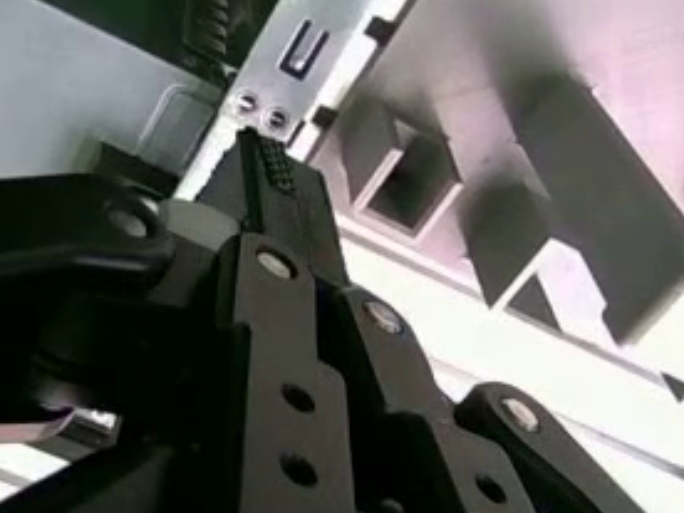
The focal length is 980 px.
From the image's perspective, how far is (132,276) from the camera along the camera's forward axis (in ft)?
0.353

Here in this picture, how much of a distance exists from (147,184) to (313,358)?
0.116 metres

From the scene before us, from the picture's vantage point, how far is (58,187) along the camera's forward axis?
11.1 cm

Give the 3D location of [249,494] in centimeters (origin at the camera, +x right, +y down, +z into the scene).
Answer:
(-0.7, 1.9, 7.7)

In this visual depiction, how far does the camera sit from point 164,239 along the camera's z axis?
4.54 inches

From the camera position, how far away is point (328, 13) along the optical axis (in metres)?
0.187

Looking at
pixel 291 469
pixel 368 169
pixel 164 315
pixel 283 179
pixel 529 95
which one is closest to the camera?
pixel 291 469

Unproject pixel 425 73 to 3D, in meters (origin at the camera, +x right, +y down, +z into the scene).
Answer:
(0.030, -0.068, 0.373)

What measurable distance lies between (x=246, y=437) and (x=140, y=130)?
0.452ft

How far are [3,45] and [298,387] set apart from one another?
0.439 ft

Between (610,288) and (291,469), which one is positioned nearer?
(291,469)

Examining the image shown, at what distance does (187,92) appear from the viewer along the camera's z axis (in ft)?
0.677

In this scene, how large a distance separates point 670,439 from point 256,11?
0.329 meters

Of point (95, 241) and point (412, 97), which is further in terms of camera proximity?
point (412, 97)

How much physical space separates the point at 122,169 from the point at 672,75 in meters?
0.245

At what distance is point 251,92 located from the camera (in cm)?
19.5

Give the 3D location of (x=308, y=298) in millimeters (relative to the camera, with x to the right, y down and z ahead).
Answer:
(-4, 5, 116)

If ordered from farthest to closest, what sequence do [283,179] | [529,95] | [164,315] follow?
[529,95] > [283,179] > [164,315]

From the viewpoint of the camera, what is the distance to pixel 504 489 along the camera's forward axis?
0.099m

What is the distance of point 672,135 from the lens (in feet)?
1.294

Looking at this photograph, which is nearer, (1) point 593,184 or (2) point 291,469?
(2) point 291,469

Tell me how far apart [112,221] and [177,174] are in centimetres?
10.4

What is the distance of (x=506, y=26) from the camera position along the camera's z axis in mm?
366
